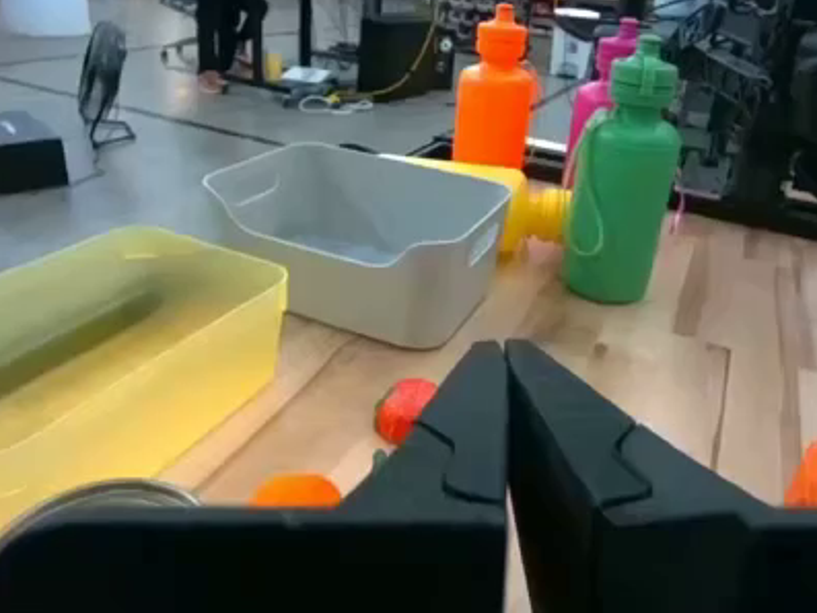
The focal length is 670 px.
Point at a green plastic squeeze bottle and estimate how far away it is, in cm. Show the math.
Pixel: (622, 182)
Edges: (592, 299), (657, 37)
Apparent size = √((657 − 592)² + (299 − 37)²) = 270 px
True size ≈ 19.5 cm
Depth = focal length × true size / apparent size = 670 × 19.5 / 270 = 48.4 cm
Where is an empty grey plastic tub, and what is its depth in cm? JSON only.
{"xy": [367, 243], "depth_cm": 56.5}
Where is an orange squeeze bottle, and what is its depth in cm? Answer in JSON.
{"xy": [496, 95], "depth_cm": 62.8}
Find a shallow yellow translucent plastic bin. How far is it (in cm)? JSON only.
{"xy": [25, 367], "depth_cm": 36.3}
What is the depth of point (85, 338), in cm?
39.2
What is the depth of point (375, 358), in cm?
42.2
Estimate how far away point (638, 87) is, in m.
0.458
